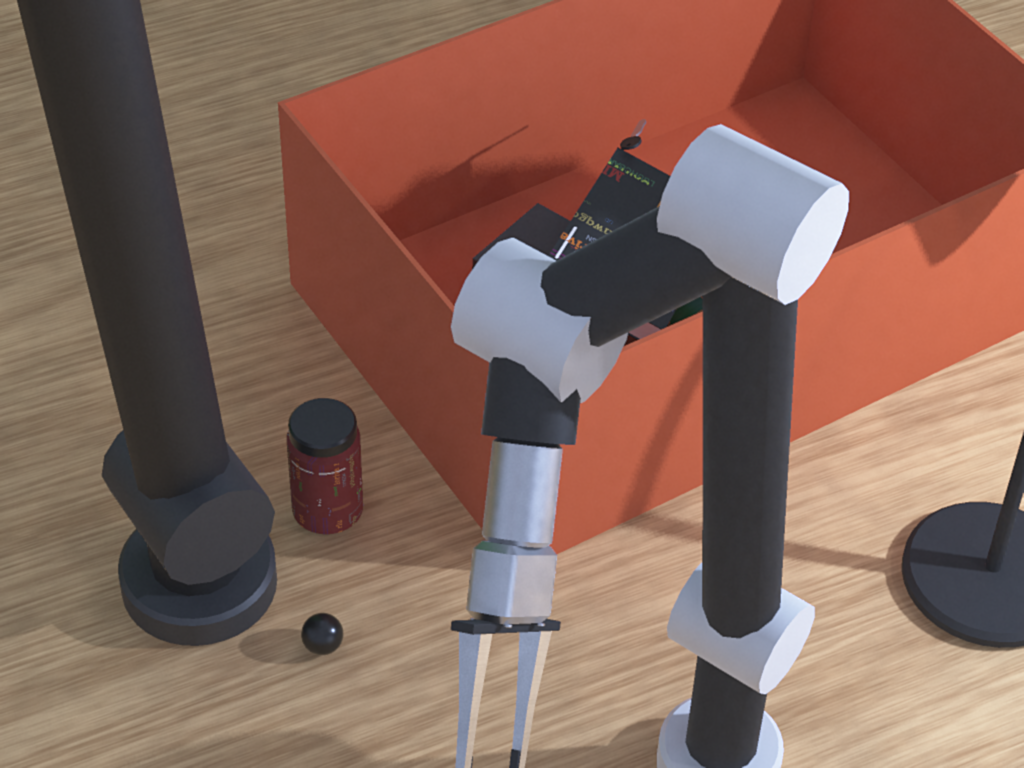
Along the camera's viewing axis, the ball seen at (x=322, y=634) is 5.9 ft out.
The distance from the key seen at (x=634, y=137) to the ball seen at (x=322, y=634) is 1.8 ft.
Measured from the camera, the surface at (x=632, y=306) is 4.2 ft away.
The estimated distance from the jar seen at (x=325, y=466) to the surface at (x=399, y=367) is 0.5 ft.
